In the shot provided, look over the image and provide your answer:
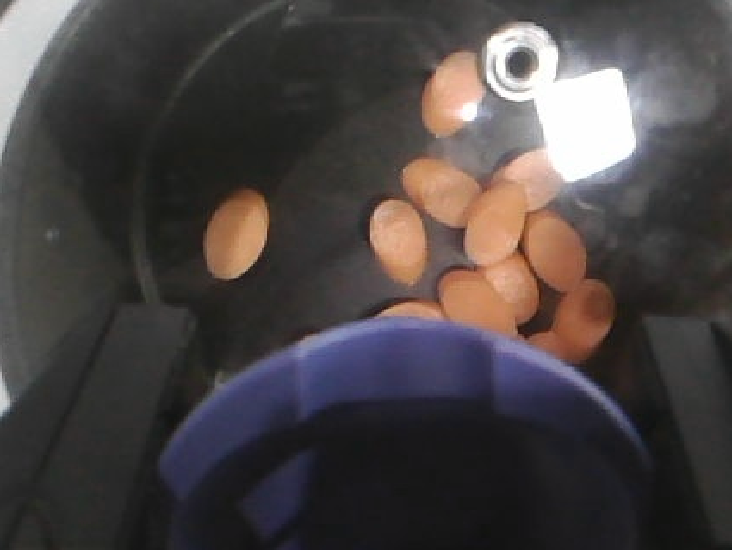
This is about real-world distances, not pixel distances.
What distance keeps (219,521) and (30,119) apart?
0.11 meters

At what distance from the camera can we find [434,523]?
9.9 cm

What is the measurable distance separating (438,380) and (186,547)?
3.3 cm

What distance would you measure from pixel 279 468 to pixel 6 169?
0.11 meters

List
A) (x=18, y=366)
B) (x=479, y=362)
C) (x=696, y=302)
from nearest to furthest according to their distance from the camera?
(x=479, y=362) → (x=18, y=366) → (x=696, y=302)

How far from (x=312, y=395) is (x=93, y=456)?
0.073 ft

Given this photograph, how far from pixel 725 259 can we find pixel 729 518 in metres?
0.13

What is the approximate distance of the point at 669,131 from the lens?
0.612 ft

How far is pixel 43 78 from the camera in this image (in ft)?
0.56

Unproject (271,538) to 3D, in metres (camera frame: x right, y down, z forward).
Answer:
(-0.011, 0.029, 0.100)

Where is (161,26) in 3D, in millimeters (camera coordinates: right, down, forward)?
(-42, -51, 173)

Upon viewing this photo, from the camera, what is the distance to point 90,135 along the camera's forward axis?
0.18 meters

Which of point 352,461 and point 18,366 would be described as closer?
point 352,461

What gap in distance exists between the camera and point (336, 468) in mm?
97

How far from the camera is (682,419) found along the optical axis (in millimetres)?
90

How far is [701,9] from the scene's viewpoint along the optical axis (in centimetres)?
15.1

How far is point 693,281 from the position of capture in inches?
7.98

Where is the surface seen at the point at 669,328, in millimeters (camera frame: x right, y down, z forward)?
(37, 7, 103)

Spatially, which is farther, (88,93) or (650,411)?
(88,93)

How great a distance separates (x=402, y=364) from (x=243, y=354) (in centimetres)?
12.7

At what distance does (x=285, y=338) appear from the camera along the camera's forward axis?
217mm

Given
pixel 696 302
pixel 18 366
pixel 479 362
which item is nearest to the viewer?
pixel 479 362
